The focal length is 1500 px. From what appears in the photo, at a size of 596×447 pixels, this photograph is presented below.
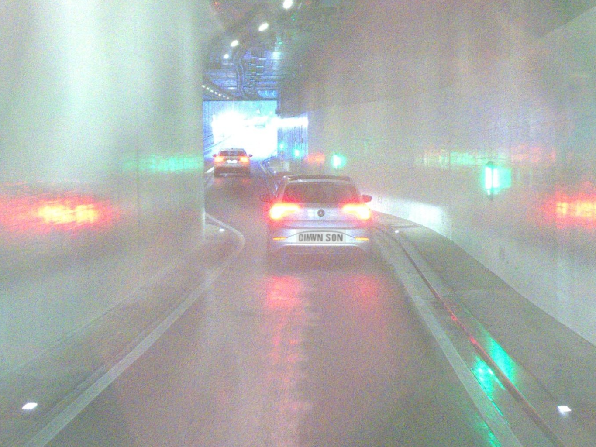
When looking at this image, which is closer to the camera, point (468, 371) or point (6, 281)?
point (6, 281)

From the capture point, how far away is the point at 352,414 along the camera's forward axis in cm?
1021

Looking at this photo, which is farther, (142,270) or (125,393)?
(142,270)

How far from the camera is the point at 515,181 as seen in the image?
20.1 meters

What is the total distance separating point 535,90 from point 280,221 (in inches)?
240

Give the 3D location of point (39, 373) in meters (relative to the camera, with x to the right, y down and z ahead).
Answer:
(-2.07, 1.19, 12.01)

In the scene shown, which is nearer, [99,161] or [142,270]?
[99,161]

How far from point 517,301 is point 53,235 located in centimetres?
706

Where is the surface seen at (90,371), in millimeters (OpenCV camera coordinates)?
(-1667, 1182, 12096)

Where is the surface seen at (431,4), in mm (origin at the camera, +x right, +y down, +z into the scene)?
(3070, -5024, 34386)

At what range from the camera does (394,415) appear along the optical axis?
1014 centimetres

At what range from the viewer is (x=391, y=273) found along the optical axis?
22.8 m

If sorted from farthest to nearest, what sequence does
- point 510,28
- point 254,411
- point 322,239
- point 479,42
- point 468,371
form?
point 479,42, point 322,239, point 510,28, point 468,371, point 254,411

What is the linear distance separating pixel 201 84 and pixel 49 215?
45.8ft

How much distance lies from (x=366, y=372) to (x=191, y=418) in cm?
264

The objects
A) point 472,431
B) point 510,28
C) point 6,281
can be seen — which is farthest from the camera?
point 510,28

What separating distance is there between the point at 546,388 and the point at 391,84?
97.5 feet

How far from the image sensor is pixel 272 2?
3138 cm

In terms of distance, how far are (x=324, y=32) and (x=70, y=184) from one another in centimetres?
2830

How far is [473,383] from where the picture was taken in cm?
1164

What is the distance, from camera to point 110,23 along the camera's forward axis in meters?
16.4

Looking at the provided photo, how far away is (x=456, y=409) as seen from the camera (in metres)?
10.4

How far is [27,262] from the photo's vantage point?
39.0 feet
